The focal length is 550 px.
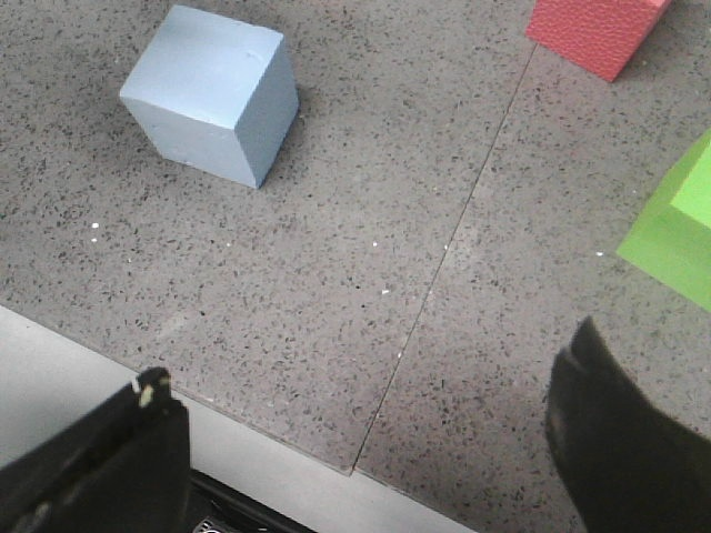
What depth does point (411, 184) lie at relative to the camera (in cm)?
30.5

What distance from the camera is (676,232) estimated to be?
9.62 inches

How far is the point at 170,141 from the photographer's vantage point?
29.1 cm

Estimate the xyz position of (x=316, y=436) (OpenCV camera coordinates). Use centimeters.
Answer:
(-1.7, 8.7, 26.0)

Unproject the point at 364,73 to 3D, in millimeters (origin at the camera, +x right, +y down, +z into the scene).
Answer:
(8, -109, 333)

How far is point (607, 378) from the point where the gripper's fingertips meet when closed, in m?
0.05

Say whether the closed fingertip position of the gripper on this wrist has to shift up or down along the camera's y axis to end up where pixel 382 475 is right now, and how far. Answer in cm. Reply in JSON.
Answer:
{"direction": "down", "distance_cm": 7.0}

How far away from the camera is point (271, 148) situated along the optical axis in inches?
11.96

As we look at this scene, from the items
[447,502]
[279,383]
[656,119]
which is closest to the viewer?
[447,502]

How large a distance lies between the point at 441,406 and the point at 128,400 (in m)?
0.19

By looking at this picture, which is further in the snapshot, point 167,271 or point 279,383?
point 167,271

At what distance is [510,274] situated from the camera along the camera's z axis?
0.28 m

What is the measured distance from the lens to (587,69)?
1.069ft

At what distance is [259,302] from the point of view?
0.28 m

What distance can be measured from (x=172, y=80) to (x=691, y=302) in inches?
10.93

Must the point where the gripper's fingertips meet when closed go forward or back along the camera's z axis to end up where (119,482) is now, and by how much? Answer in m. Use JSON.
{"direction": "back", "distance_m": 0.028}

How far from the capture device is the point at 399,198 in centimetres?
30.3

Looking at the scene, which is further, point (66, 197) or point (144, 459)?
point (66, 197)

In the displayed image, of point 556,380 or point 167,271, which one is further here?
point 167,271

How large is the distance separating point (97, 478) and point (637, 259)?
270mm

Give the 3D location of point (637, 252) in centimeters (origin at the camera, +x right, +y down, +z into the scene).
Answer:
(14.2, -0.1, 27.6)

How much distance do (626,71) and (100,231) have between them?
31.6cm

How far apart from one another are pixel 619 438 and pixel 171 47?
0.854 ft

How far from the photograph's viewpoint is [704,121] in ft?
1.03

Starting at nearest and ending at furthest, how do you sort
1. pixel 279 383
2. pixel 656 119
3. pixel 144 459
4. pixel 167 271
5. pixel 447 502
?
pixel 144 459
pixel 447 502
pixel 279 383
pixel 167 271
pixel 656 119

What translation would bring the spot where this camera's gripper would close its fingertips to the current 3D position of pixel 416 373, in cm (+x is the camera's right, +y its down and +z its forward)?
(2.8, 2.7, 15.2)

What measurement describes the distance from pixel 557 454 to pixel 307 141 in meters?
0.24
